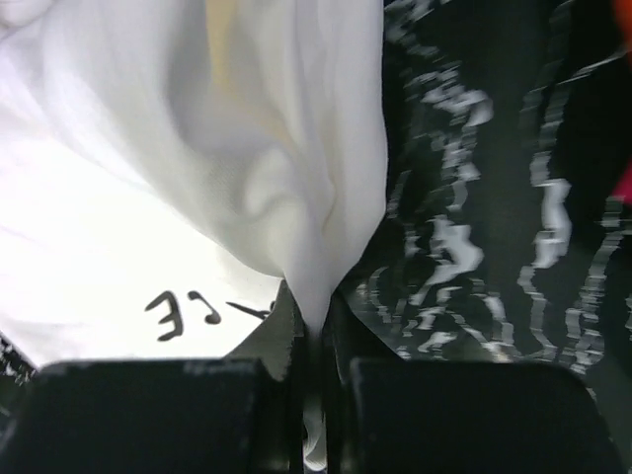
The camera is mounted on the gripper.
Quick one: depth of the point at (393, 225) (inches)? 8.4 in
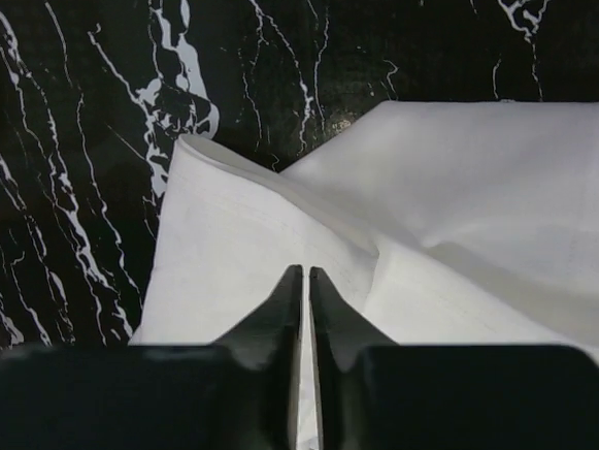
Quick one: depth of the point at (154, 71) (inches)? 8.3 in
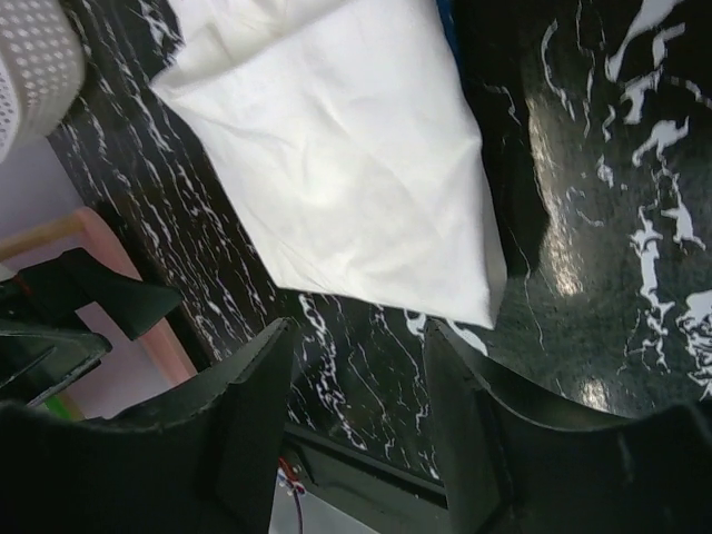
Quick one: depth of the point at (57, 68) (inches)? 18.0 in
